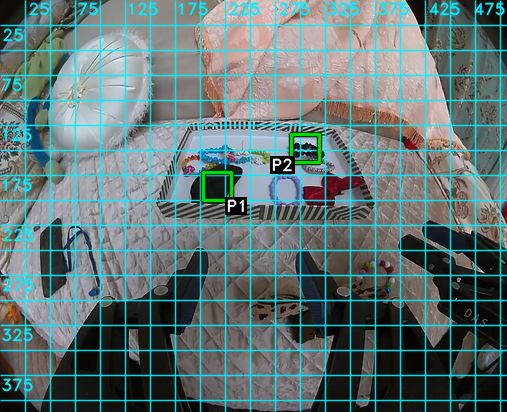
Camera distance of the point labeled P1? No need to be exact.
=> 28 cm
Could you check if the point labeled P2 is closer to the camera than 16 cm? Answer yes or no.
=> No
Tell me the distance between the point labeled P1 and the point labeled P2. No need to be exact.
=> 22 cm
